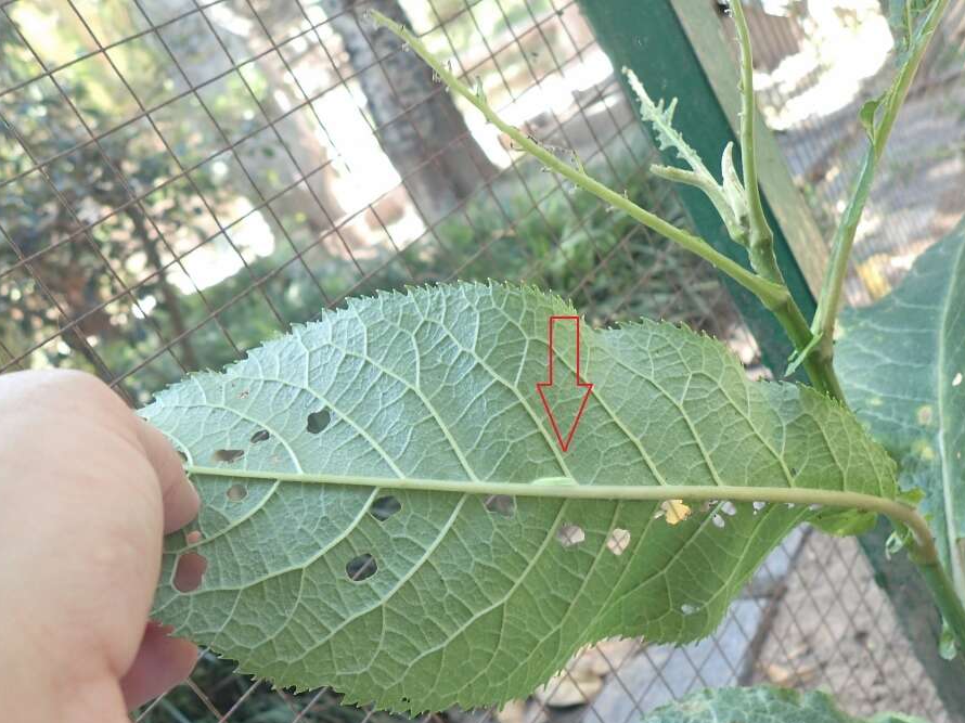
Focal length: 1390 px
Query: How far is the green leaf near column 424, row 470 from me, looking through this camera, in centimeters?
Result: It's about 26.7 cm away.
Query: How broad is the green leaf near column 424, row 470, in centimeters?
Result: Approximately 8.2 cm.
